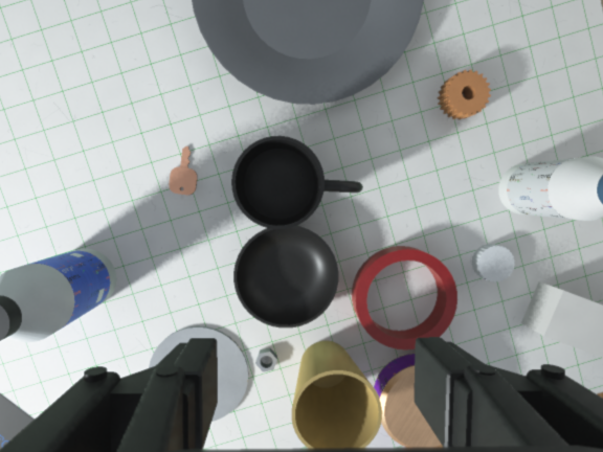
is the bowl located at x=286, y=276 nearer to camera compared to the bottle located at x=41, y=297
a. Yes
b. No
b
Checking: how far is the surface at x=402, y=410 from my camera right now?
a. 0.141 metres
b. 0.235 metres
c. 0.390 metres
d. 0.648 metres
c
How far apart are the cup located at x=334, y=400 and the nut located at x=264, y=365 in real space, point to point?
a. 0.127 metres
b. 0.076 metres
b
